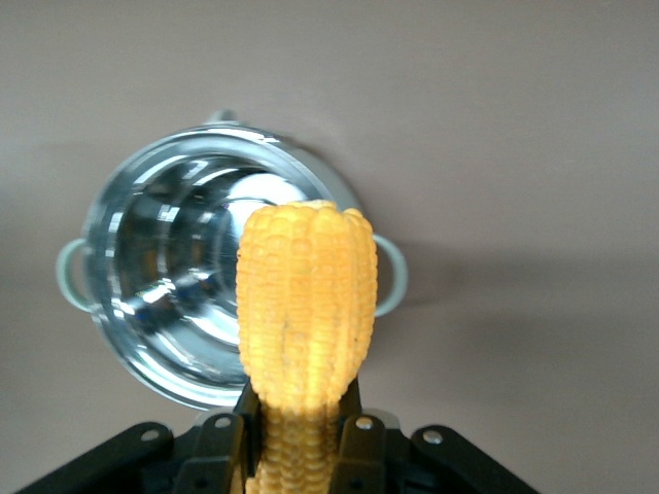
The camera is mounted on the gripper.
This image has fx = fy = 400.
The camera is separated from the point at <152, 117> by 0.45 metres.
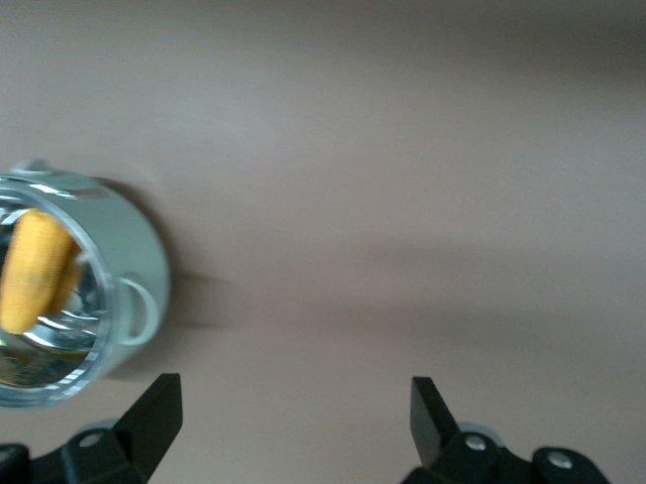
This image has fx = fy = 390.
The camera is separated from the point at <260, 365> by 0.52 metres.
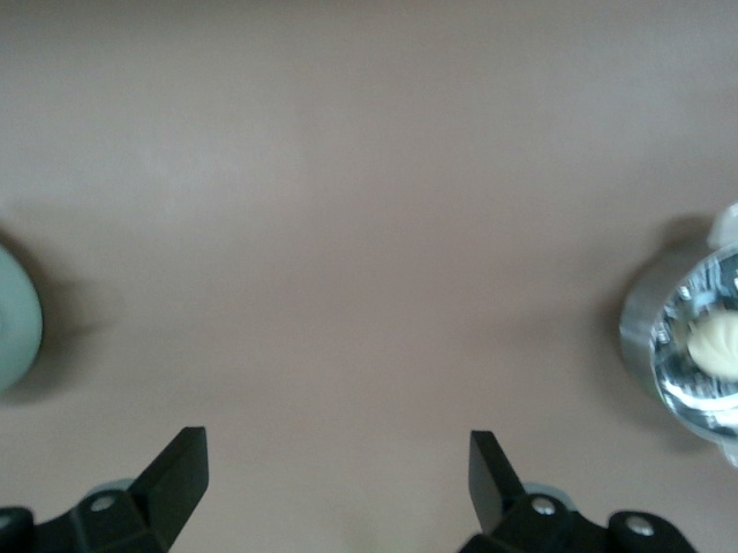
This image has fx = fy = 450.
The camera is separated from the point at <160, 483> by 0.12 metres.
